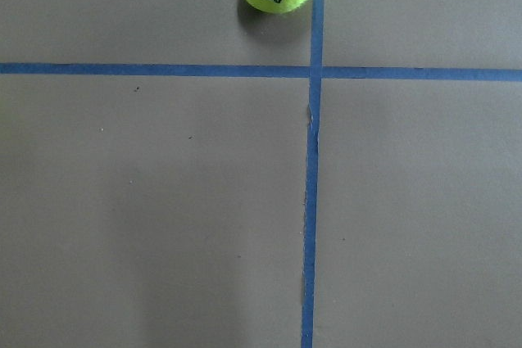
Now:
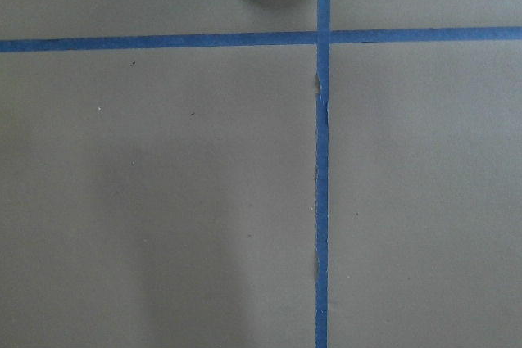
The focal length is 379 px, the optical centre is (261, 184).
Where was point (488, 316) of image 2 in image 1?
[471, 346]
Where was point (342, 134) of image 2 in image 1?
[331, 162]
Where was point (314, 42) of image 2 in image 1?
[307, 76]
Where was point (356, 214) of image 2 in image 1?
[343, 239]
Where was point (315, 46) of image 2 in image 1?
[307, 79]
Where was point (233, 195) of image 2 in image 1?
[225, 216]
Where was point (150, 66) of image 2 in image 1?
[152, 92]
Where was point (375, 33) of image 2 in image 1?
[364, 70]
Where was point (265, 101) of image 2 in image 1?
[259, 128]
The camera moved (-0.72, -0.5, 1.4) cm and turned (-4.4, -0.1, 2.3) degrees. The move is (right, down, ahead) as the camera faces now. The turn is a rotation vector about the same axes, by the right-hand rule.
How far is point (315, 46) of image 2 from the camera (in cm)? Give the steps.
Same point in image 1: (307, 79)
Lens distortion: small
Without the rotation = (307, 79) rotated by (4.4, 0.1, -2.3) degrees = (304, 45)
Parallax in x = 304 - 315 = -11 px
Pixels from centre = 304 - 261 = 43 px
Depth = (focal length * move right - pixels from centre * move ahead) / parallax = (379 * (-0.72) - 43 * 1.4) / (-11) = (-272.88 - 60.2) / (-11) = -333.08 / (-11) = 30.3 cm
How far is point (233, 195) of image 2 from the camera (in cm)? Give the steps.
Same point in image 1: (225, 216)
Lens distortion: small
Without the rotation = (225, 216) rotated by (4.4, 0.1, -2.3) degrees = (227, 188)
Parallax in y = 188 - 195 = -7 px, too small to triangulate
Estimated depth ≈ 32.9 cm
